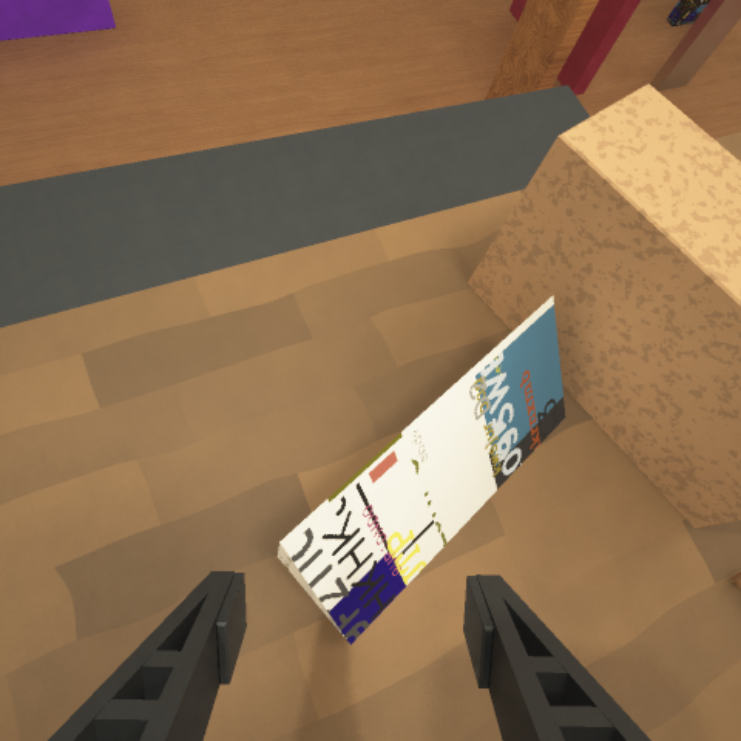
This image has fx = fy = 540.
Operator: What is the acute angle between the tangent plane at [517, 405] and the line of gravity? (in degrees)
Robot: 38 deg.
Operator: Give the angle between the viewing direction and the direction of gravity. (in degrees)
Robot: 25 deg.
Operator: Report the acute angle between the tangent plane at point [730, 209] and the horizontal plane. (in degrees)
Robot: 0 deg.
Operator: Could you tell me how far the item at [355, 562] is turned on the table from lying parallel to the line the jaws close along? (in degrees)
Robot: 44 deg.
